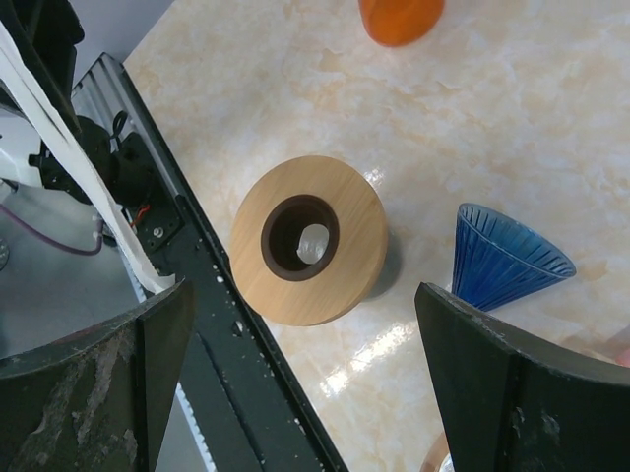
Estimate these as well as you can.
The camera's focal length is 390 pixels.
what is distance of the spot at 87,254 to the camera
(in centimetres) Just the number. 57.1
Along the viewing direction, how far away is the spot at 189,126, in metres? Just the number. 0.548
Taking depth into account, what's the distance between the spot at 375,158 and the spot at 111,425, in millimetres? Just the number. 364
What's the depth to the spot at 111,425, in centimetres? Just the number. 8.7
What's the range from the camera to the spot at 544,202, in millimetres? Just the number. 331
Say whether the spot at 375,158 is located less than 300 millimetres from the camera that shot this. No.
